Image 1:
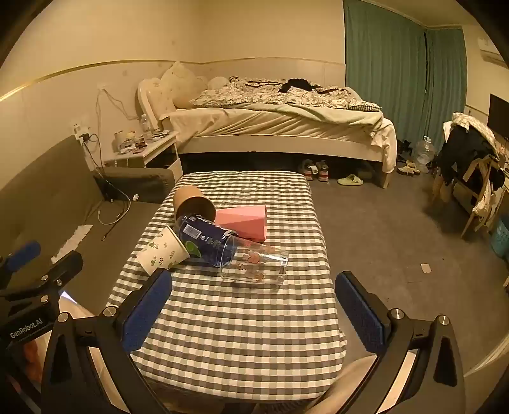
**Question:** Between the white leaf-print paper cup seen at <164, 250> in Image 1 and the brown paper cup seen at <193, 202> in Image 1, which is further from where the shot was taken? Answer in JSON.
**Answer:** {"result": "brown paper cup"}

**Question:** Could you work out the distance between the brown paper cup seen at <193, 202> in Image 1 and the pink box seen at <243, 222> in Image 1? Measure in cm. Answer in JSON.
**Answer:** {"result_cm": 11.2}

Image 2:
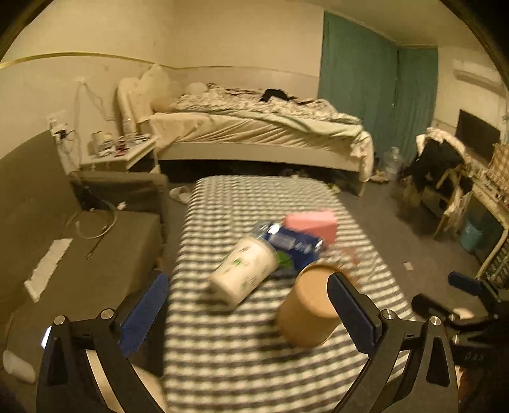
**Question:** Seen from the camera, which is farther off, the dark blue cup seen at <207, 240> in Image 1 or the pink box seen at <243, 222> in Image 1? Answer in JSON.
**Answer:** {"result": "pink box"}

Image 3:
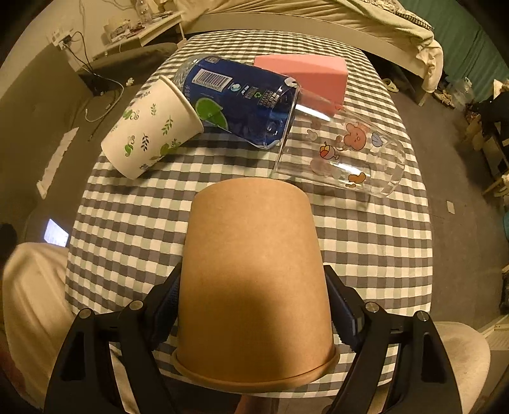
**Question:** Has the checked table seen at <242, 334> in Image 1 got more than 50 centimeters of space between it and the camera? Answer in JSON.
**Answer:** {"result": false}

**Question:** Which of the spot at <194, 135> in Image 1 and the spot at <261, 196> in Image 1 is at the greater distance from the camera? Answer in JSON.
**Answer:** {"result": "spot at <194, 135> in Image 1"}

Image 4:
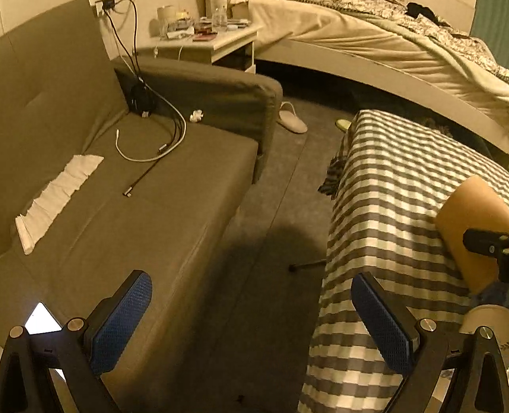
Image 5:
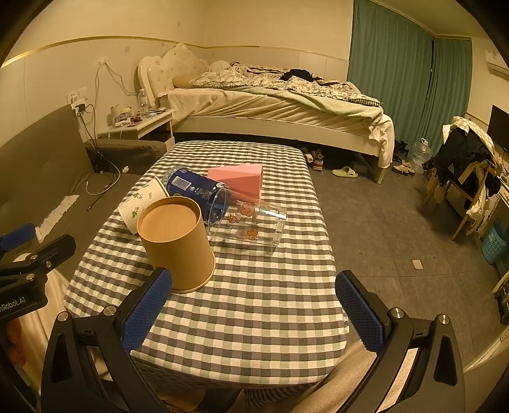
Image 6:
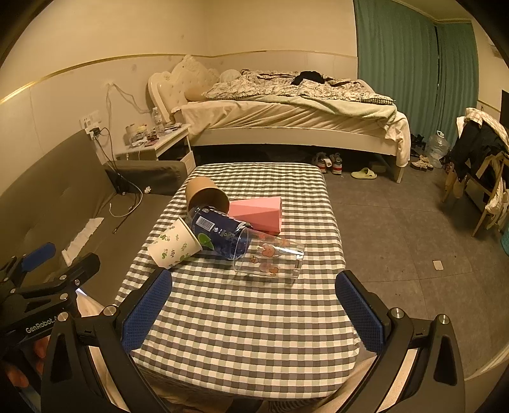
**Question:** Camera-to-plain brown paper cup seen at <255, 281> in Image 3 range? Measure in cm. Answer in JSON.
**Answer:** {"result_cm": 6.8}

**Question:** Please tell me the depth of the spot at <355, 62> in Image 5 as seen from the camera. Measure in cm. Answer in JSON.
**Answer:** {"result_cm": 190.1}

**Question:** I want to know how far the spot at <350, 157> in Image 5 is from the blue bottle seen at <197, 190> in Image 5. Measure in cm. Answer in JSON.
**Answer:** {"result_cm": 182.7}

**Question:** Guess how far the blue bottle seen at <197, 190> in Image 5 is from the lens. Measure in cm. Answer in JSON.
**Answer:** {"result_cm": 27.1}

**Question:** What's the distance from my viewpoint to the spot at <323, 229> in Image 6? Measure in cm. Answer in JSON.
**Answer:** {"result_cm": 36.8}

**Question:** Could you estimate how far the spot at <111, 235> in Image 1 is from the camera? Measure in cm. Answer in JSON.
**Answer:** {"result_cm": 68.3}

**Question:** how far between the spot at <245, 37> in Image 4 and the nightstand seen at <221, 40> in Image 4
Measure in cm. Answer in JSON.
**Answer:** {"result_cm": 24.5}

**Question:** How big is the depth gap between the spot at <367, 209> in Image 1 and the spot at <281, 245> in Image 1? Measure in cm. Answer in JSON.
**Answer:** {"result_cm": 88.5}

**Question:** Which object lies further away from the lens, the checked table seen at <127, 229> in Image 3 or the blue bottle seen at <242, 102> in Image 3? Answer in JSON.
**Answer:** {"result": "checked table"}

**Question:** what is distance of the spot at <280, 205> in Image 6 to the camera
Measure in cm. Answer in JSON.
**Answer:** {"result_cm": 35.0}

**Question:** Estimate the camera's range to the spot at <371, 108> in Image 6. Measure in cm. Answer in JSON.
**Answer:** {"result_cm": 107.4}

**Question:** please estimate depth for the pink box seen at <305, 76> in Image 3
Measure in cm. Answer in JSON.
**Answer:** {"result_cm": 14.8}

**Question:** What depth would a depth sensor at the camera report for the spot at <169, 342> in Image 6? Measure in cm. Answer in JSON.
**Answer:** {"result_cm": 21.8}

